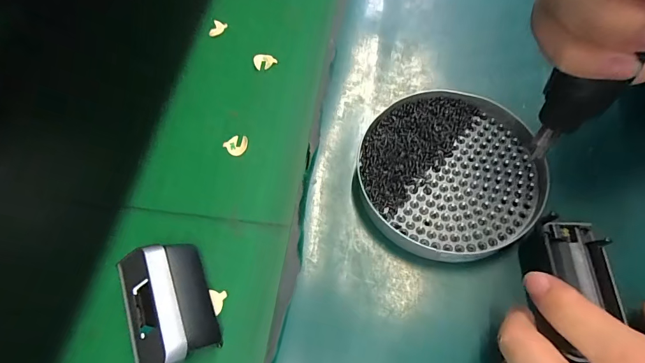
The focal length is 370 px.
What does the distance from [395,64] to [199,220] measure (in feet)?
0.638

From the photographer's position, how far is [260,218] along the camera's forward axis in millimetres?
260

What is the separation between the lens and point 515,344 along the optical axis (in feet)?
0.531

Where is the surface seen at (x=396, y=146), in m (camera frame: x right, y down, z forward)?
(0.049, -0.023, 0.246)

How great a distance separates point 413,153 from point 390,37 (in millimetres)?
126

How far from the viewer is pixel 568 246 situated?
22.0 cm

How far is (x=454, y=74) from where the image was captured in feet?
0.957

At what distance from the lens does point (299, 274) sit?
23.0 centimetres

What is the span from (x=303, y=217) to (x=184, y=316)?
0.297ft

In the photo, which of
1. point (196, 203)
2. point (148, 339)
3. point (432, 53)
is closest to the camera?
point (148, 339)

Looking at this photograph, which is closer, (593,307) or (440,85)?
(593,307)

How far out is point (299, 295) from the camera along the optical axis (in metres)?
0.225

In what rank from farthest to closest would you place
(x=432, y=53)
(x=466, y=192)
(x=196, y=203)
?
(x=432, y=53) > (x=196, y=203) > (x=466, y=192)

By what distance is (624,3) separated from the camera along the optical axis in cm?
13.6

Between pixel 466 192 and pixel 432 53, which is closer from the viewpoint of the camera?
pixel 466 192

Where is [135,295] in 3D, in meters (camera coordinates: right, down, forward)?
(-0.113, 0.069, 0.226)

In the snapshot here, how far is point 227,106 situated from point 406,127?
15.1 cm

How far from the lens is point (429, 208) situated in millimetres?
232

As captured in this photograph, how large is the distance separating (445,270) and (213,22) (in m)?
0.297

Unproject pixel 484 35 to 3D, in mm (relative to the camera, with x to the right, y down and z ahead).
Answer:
(133, -120, 305)

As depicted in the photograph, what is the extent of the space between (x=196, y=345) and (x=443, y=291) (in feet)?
0.483

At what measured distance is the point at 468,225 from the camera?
0.225m

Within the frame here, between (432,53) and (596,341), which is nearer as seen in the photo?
(596,341)
